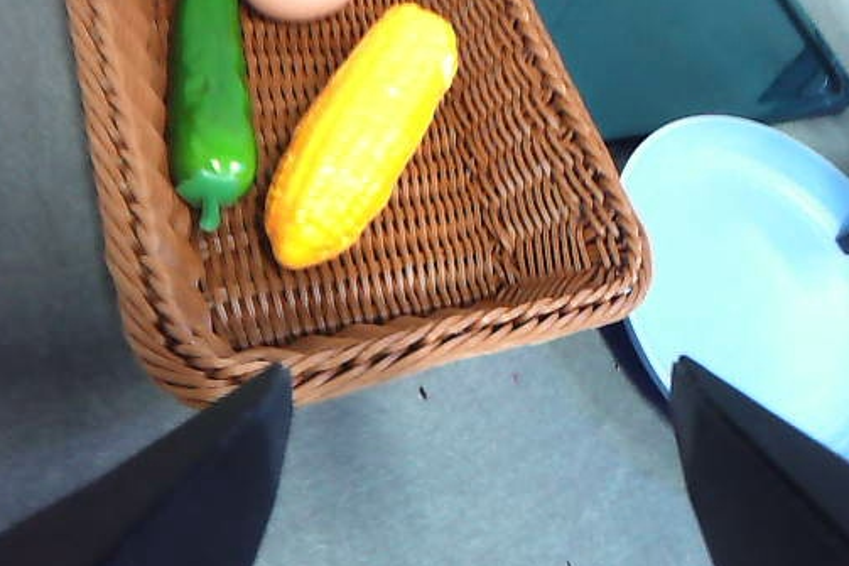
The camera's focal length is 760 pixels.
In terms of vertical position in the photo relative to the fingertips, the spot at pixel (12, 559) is further down.
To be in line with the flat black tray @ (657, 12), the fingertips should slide 5 inches to the right.
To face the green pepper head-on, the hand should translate 4 inches to the left and 1 inch up.
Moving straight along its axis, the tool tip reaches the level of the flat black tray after 17 inches.
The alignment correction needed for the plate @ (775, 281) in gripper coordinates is 6 inches to the right and 5 inches down.
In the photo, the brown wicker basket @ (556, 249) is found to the right of the gripper.
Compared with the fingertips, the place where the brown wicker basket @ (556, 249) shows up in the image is higher.
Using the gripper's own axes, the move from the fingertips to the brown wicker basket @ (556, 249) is 1 inch to the right, 3 inches down and 8 inches forward.
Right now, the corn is 8 inches from the gripper tips.
